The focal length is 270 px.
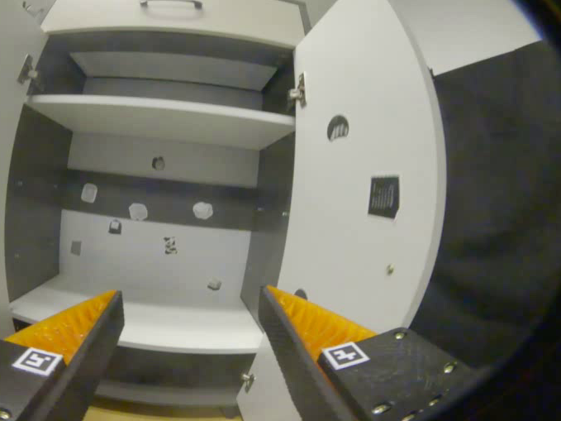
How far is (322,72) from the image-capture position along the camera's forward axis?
34.3 cm

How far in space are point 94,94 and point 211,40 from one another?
0.383 meters

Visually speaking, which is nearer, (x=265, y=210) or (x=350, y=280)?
(x=350, y=280)

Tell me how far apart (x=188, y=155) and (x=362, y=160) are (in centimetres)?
49.9

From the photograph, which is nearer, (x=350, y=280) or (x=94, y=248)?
(x=350, y=280)

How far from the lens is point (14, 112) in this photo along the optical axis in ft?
0.773

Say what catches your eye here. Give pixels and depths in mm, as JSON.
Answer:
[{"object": "shoe cabinet", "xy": [161, 119], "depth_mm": 418}, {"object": "handle", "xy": [171, 3], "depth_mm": 325}]

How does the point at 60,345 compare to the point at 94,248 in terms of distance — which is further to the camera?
the point at 94,248

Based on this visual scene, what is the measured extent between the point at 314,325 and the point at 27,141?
539mm

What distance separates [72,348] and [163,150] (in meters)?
0.639

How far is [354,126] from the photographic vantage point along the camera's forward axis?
0.939 feet

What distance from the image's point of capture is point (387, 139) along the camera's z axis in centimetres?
23.6

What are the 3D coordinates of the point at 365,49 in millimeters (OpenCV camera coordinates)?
(117, -194, 245)

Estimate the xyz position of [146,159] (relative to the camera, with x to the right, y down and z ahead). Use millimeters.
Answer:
(-335, -147, 600)

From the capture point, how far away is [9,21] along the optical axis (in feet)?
0.424

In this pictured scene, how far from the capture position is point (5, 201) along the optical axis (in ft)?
0.855

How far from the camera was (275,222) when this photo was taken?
1.774 ft

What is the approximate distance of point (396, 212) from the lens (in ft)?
0.734
